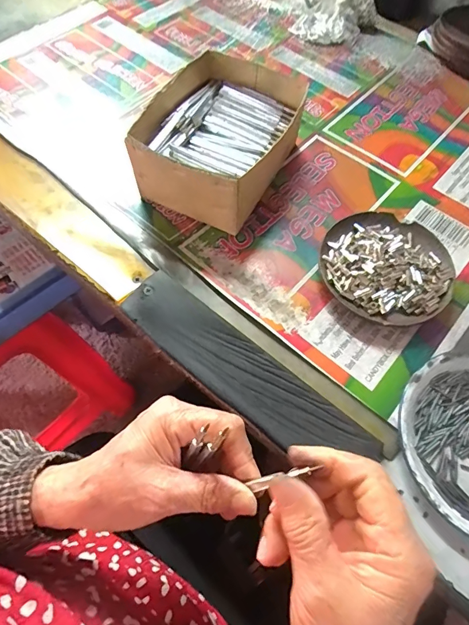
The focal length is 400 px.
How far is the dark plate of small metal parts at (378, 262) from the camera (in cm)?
35.5
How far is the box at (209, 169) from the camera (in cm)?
39.1
